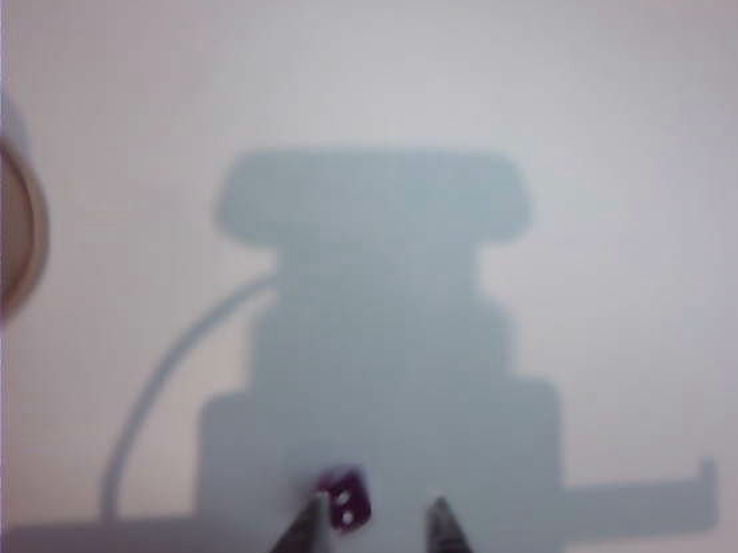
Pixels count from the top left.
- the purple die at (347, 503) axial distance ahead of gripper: 0.03 m.
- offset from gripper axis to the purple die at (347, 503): Left 0.01 m; down 0.05 m.
